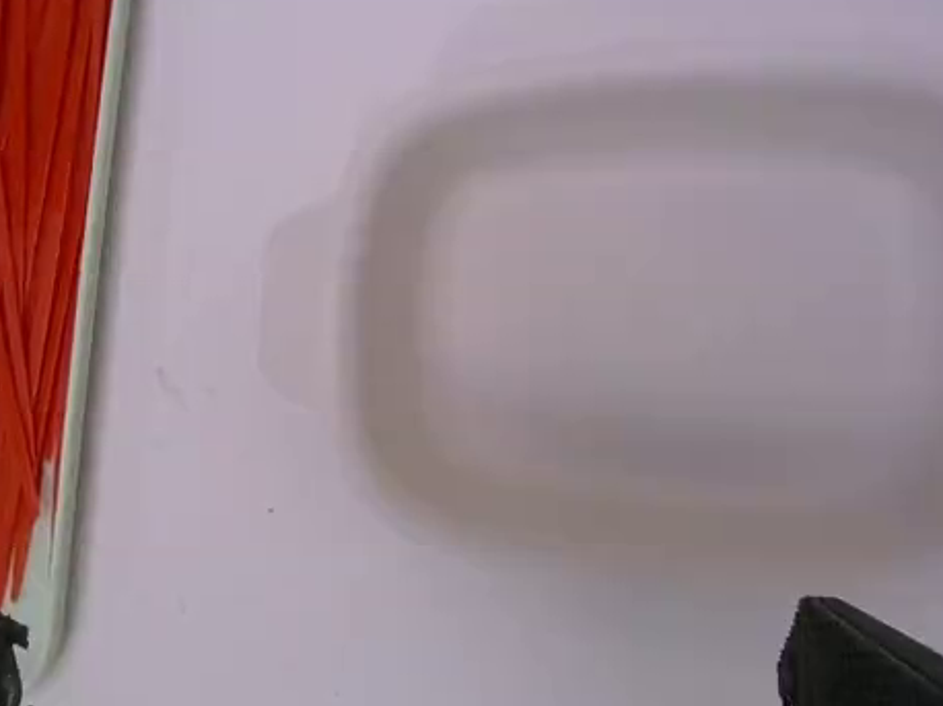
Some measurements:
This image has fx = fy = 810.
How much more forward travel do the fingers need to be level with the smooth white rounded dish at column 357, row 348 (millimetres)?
154
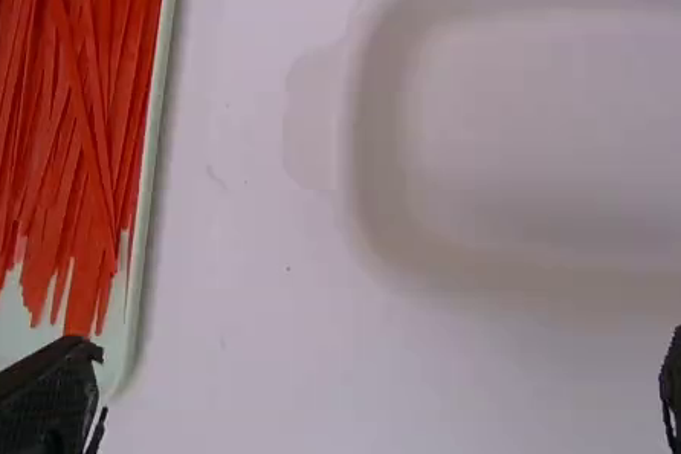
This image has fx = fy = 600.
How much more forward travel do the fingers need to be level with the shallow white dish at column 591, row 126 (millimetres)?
163
